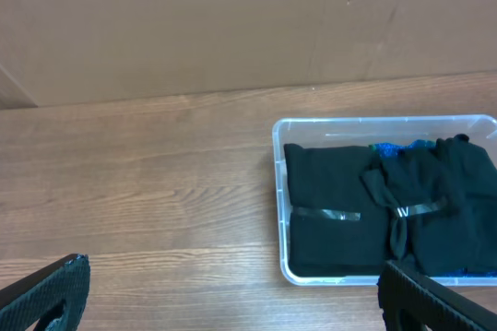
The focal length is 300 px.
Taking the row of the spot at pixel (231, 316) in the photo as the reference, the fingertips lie above it.
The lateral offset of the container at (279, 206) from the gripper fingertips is 0.072 m to the right.
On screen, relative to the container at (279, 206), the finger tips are lower.
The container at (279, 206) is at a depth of 0.466 m.
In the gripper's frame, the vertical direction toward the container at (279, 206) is down.
